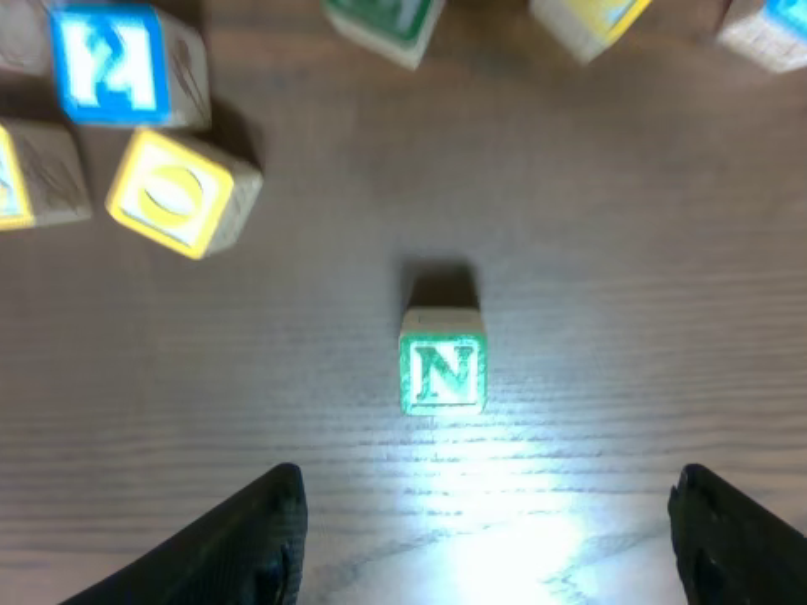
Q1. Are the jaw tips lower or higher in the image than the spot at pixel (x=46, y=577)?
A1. higher

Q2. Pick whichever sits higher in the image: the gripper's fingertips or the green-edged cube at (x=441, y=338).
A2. the green-edged cube at (x=441, y=338)

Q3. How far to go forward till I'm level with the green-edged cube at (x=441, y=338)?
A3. approx. 89 millimetres

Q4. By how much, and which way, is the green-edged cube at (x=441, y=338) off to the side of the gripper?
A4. left 14 millimetres

